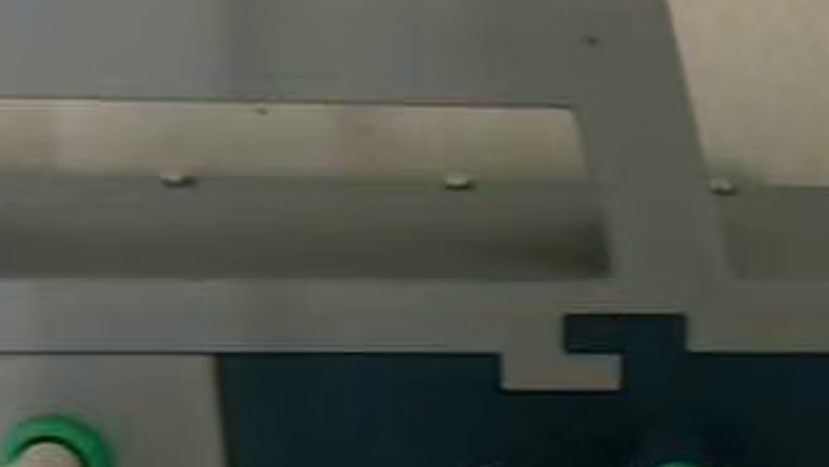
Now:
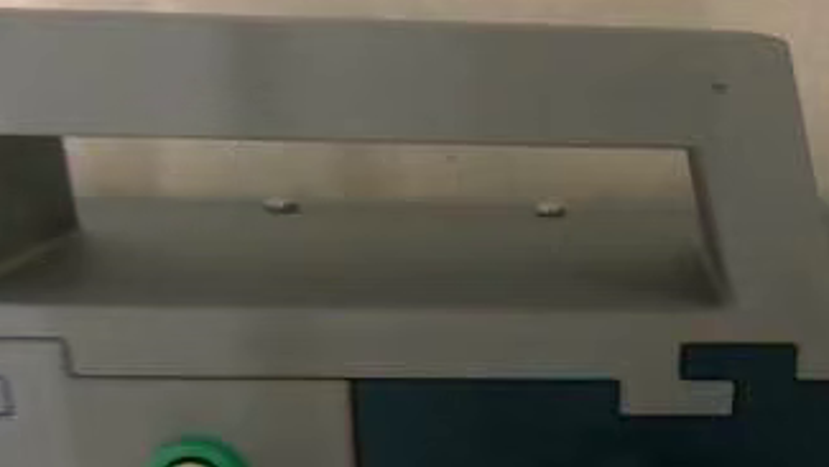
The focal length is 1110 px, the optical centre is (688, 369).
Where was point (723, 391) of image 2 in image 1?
[610, 365]
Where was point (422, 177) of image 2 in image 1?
[332, 151]
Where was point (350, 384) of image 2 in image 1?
[216, 358]
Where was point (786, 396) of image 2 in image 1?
[676, 369]
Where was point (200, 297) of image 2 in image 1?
[55, 268]
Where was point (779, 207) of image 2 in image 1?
[662, 170]
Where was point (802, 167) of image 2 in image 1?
[685, 126]
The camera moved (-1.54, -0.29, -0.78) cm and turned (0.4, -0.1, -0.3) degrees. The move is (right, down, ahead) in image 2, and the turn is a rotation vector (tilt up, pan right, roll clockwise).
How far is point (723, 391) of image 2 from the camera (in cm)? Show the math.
In image 1: (610, 365)
Lens distortion: small
Corrected for the turn = (610, 365) rotated by (-0.4, 0.1, 0.3) degrees = (612, 372)
Parallax in x = 612 - 723 = -111 px
Pixels from centre = 612 - 688 = -76 px
Depth = (focal length * move right - pixels from centre * move ahead) / parallax = (1110 * (-1.54) - (-76) * (-0.78)) / (-111) = (-1709.4 - 59.28) / (-111) = -1768.68 / (-111) = 15.9 cm
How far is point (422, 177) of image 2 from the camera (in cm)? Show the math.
In image 1: (332, 151)
Lens distortion: small
Corrected for the turn = (332, 151) rotated by (-0.4, 0.1, 0.3) degrees = (336, 157)
Parallax in x = 336 - 422 = -86 px
Pixels from centre = 336 - 688 = -352 px
Depth = (focal length * move right - pixels from centre * move ahead) / parallax = (1110 * (-1.54) - (-352) * (-0.78)) / (-86) = (-1709.4 - 274.56) / (-86) = -1983.96 / (-86) = 23.1 cm
